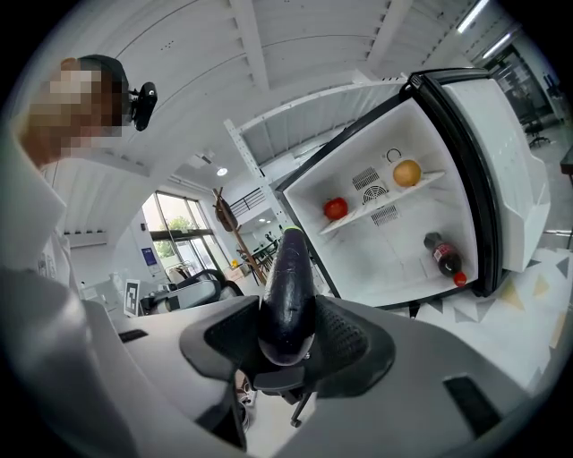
(1) Can you estimate how far the surface at <192, 202> is from the tomato at pixel <336, 209>? Tell me briefly.
Solution: Around 6577 mm, point to point.
(2) Now find how far the surface at <214, 228> is from the surface at <170, 289>. Tell me briefly.
Solution: roughly 6247 mm
(3) Verify: the surface at <316, 123> has smaller depth from the camera than the tomato at pixel <336, 209>. Write 1 for yes and 0 for no.
Solution: 0
(4) How far does the surface at <166, 168> lie from the point of view of this shot? Tell me briefly.
Solution: 1350 mm.
(5) What's the distance from my viewpoint to the surface at <382, 265>? Tell me briefly.
Solution: 452 mm or so.
(6) Is the surface at <170, 289> nearer to the camera than the surface at <214, 228>, or the other way round? Tell me briefly.
Solution: Should be the surface at <170, 289>.
(7) Which is nearest the camera out of the surface at <192, 202> and the surface at <332, 114>? Answer in a sentence.
Solution: I'd say the surface at <332, 114>.
(8) What's the distance between the surface at <332, 114> and the surface at <316, 123>? Answer in a sentence.
Solution: The distance is about 183 mm.
